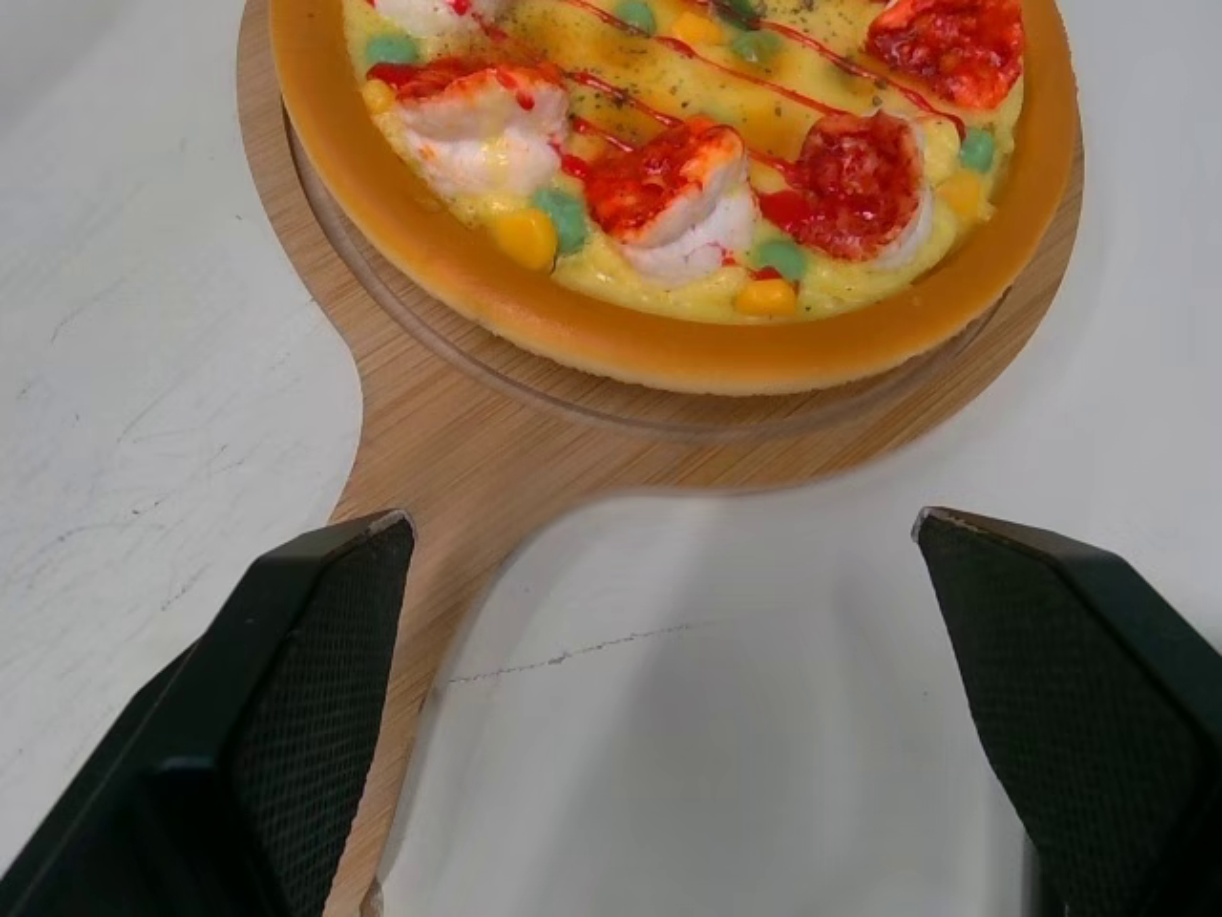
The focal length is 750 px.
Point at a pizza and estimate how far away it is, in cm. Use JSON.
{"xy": [697, 161], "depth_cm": 12.3}
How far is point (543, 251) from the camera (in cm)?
13.0
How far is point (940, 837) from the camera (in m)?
0.130
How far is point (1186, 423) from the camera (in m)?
0.155
